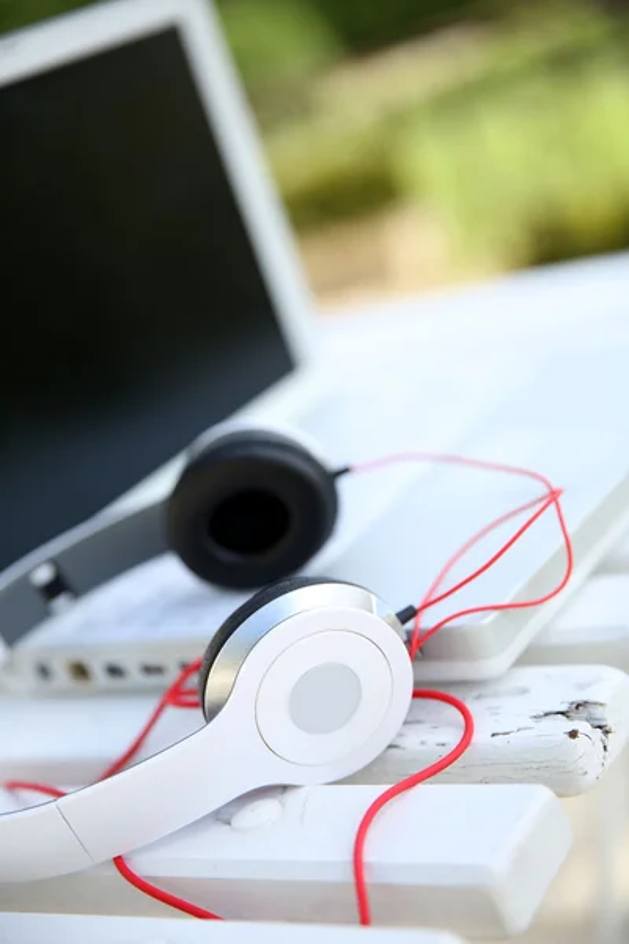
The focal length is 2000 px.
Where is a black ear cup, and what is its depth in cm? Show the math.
Pixel: (250, 510)
Endpoints: (170, 546), (331, 474)
Size in pixels = sqrt((331 - 170)**2 + (546 - 474)**2) = 176 px
True size ~ 6.8 cm
Depth = focal length * true size / size in pixels = 2000 * 6.8 / 176 = 77.3 cm
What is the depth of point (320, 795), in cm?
67.8
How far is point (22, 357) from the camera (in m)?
0.89
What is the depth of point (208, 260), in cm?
99.0
